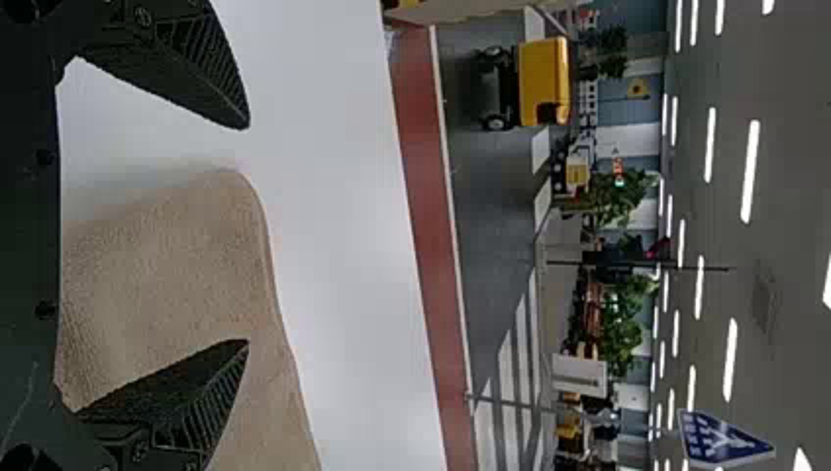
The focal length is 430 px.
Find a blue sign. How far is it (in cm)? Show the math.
Pixel: (720, 446)
Edges: (683, 439), (761, 439)
Span in pixels = 761 − 683 = 78 px
Physical span ≈ 46.9 cm
Distance = focal length × physical span ÷ span in pixels = 430 × 46.9 ÷ 78 = 258.6 cm
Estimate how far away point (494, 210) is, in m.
4.47
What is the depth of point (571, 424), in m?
8.01
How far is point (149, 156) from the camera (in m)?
0.29
